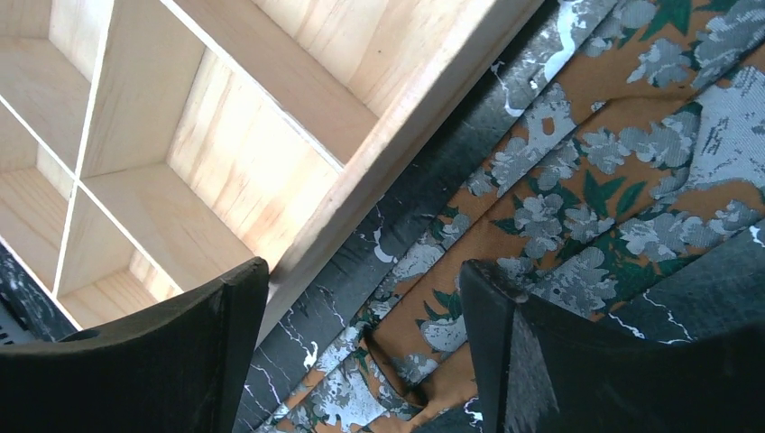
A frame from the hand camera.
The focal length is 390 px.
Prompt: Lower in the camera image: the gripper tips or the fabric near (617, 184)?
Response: the gripper tips

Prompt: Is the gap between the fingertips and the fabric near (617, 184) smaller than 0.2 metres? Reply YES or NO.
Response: YES

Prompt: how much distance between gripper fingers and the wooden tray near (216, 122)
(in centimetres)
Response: 11.2 centimetres

